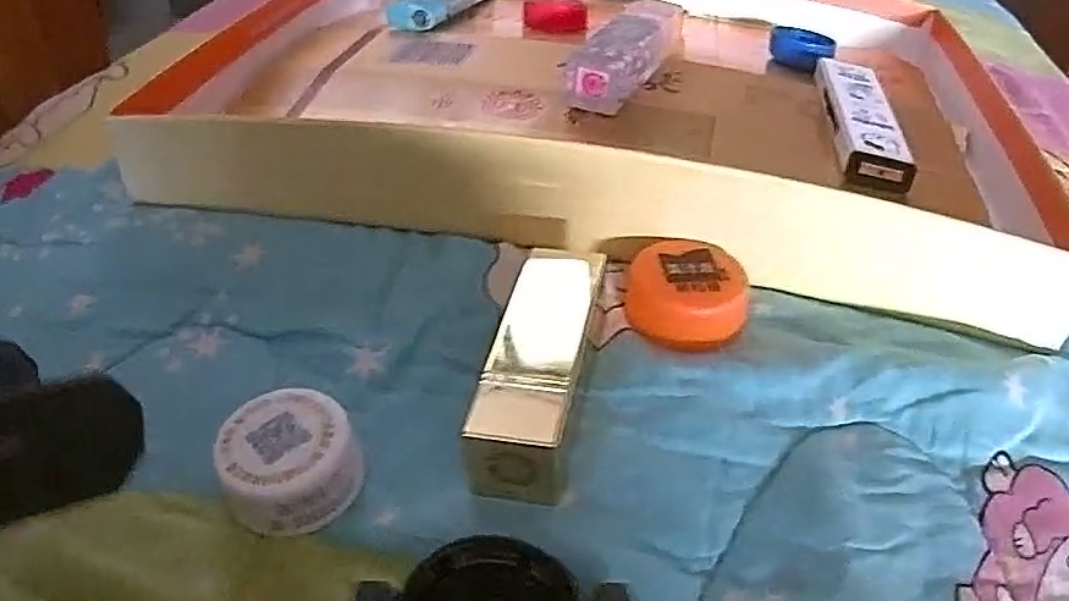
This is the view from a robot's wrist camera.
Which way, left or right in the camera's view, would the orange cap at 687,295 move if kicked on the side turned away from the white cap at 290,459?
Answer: Left.
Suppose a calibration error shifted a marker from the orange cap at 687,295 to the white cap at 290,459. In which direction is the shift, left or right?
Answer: Left.
